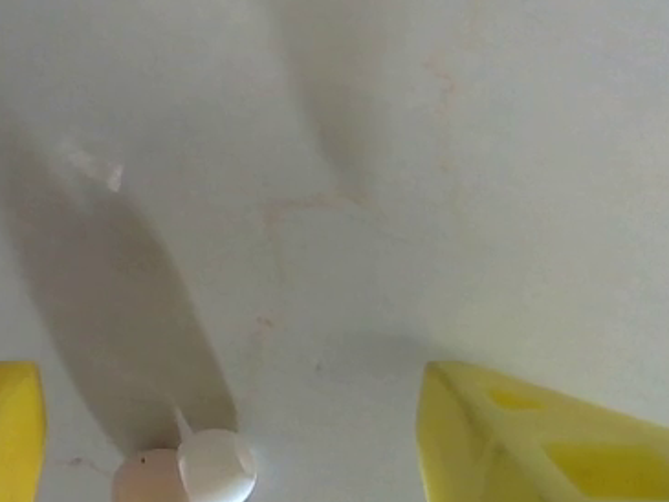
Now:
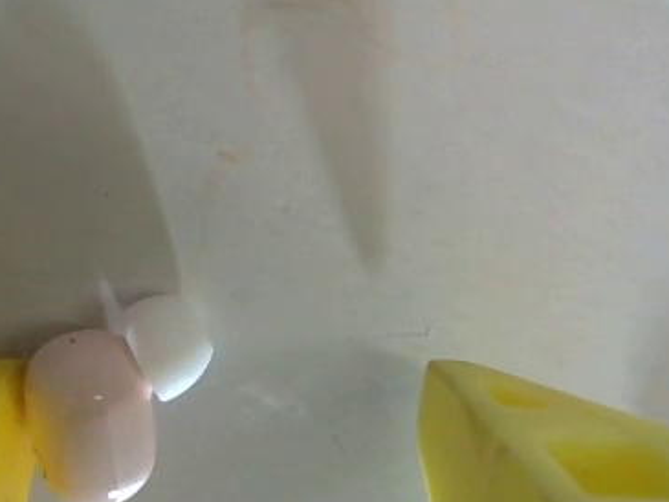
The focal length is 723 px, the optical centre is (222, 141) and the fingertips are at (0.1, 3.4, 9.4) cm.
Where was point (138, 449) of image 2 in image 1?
out of view
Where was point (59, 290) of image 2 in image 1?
[144, 412]
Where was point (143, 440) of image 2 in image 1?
out of view
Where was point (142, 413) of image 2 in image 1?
out of view
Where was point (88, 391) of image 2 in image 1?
out of view
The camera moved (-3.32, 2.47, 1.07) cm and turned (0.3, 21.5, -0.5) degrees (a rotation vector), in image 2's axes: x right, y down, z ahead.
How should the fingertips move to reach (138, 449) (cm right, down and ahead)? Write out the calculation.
Same point in image 1: out of view, so can't triangulate
Depth: about 8.7 cm
Right of the camera = (x - centre x) * depth / focal length = (138 - 222) * 8.7 / 723 = -1.0 cm
Down from the camera = (y - centre y) * depth / focal length = (449 - 141) * 8.7 / 723 = 3.7 cm
Offset = (right, down, depth) - fingertips = (-1.0, 3.7, 8.7) - (0.1, 3.4, 9.4) = (-1.1, 0.3, -0.7) cm
Between the fingers? yes
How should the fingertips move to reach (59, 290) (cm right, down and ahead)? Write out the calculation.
Same point in image 1: (144, 412)
Lens distortion: small
Without the rotation = (144, 412) rotated by (-0.3, -21.5, 0.5) degrees = (-160, 448)
Shift in x = -160 - 59 = -219 px
Pixels from centre = -160 - 222 = -382 px
Depth = (focal length * move right - pixels from centre * move ahead) / shift = (723 * (-3.32) - (-382) * 1.07) / (-219) = (-2400.36 - (-408.74)) / (-219) = -1991.62 / (-219) = 9.1 cm
Right of the camera = (x - centre x) * depth / focal length = (59 - 222) * 9.1 / 723 = -2.1 cm
Down from the camera = (y - centre y) * depth / focal length = (290 - 141) * 9.1 / 723 = 1.9 cm
Offset = (right, down, depth) - fingertips = (-2.1, 1.9, 9.1) - (0.1, 3.4, 9.4) = (-2.2, -1.5, -0.3) cm
Between the fingers? maybe
